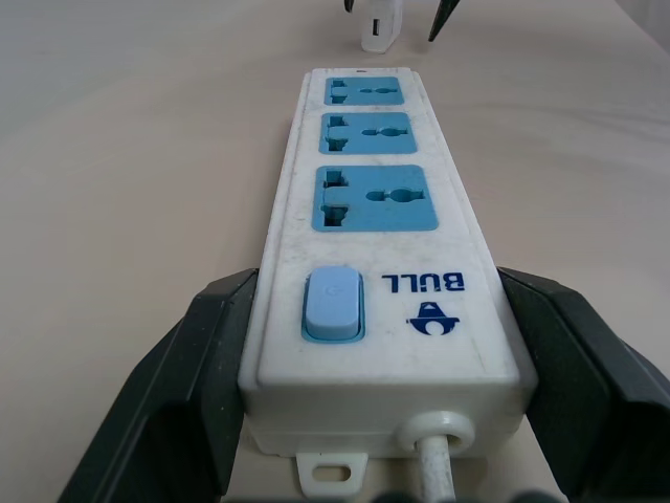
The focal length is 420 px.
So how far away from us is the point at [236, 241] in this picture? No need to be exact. Maybe 16 cm.
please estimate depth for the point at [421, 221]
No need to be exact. Approximately 11 cm.
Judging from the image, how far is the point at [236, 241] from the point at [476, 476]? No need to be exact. I'd say 11 cm.
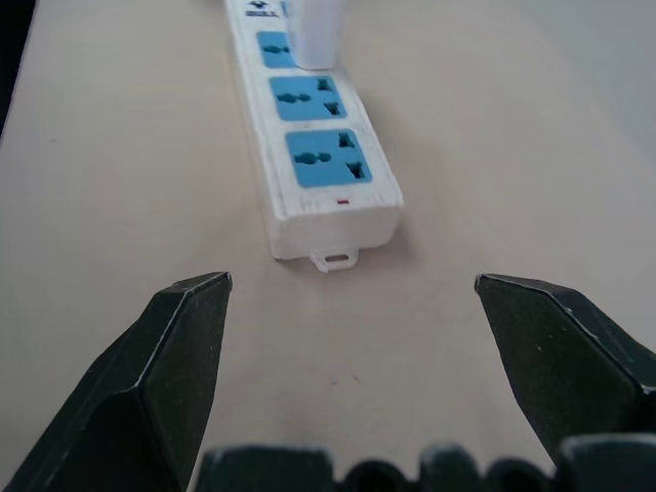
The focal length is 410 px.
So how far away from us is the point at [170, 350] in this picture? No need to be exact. Maybe 7 cm.
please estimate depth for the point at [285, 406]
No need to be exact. Approximately 16 cm.
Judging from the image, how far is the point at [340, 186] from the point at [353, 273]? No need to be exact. I'd say 5 cm.
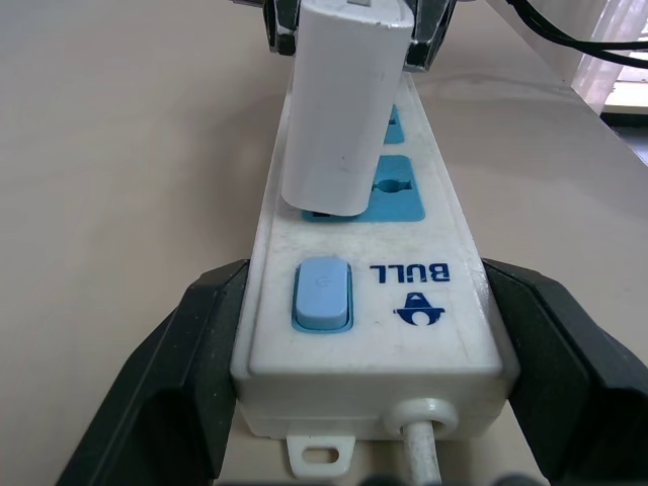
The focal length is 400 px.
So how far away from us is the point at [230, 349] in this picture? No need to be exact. Maybe 8 cm.
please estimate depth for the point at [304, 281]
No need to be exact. Approximately 9 cm.
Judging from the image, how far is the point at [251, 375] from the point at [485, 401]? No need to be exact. I'd say 5 cm.
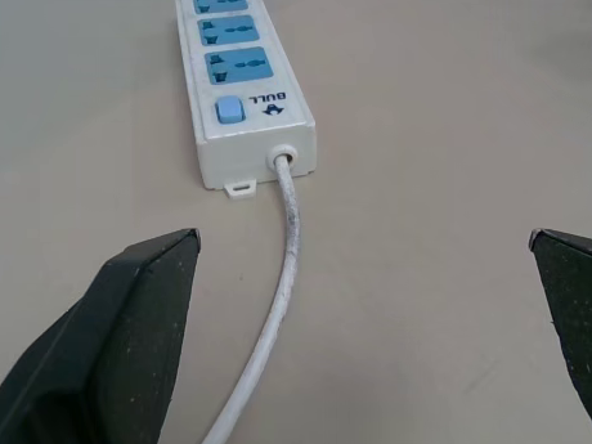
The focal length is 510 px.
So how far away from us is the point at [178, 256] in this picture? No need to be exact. Maybe 9 cm.
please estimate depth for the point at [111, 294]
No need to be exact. Approximately 7 cm.
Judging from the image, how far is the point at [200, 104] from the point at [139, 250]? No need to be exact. I'd say 16 cm.
